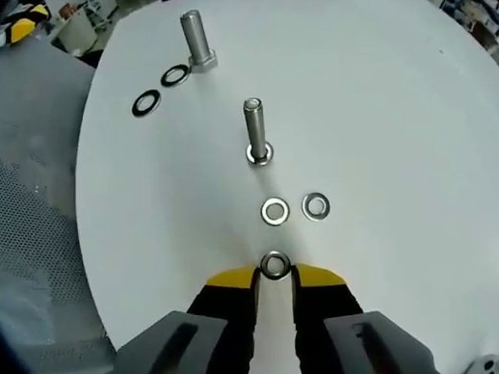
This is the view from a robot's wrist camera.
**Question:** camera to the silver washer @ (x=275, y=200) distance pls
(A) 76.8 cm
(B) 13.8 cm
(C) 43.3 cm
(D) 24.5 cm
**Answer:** (B) 13.8 cm

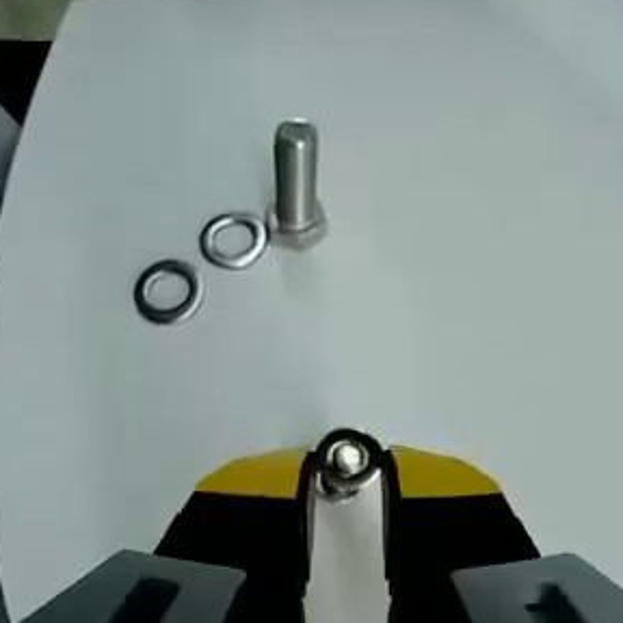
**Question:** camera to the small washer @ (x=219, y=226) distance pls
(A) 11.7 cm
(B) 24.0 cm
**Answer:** (B) 24.0 cm

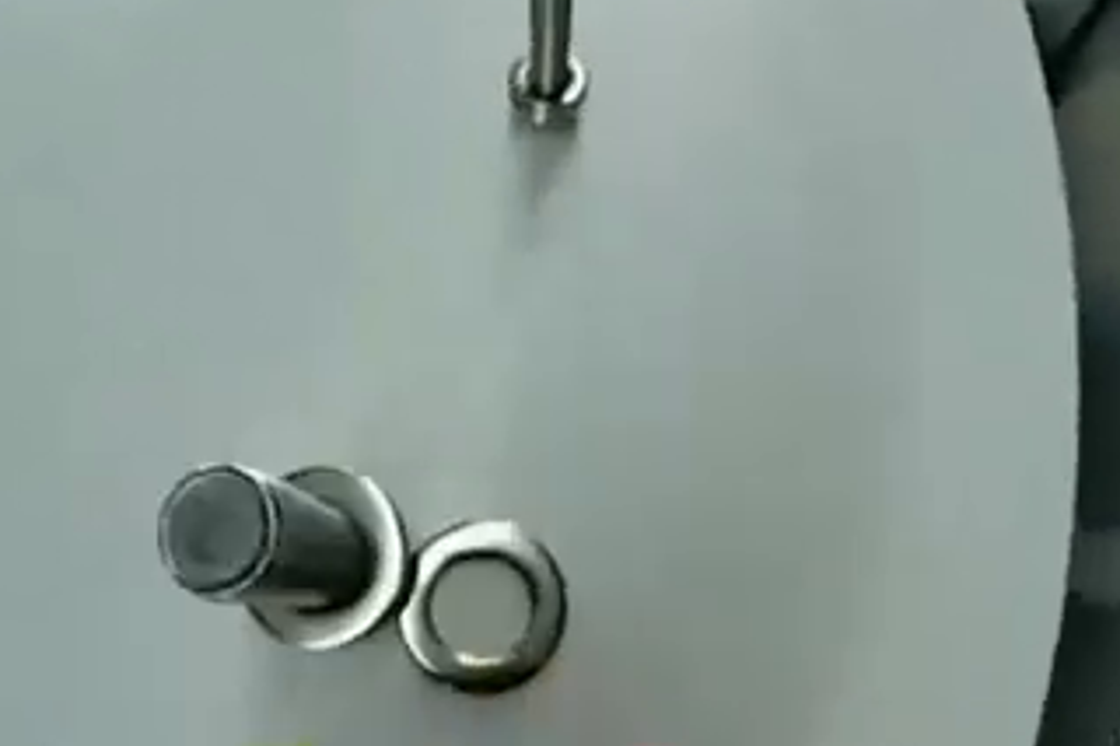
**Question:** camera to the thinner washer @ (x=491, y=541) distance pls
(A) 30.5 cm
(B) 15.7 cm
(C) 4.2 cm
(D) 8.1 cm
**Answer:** (B) 15.7 cm

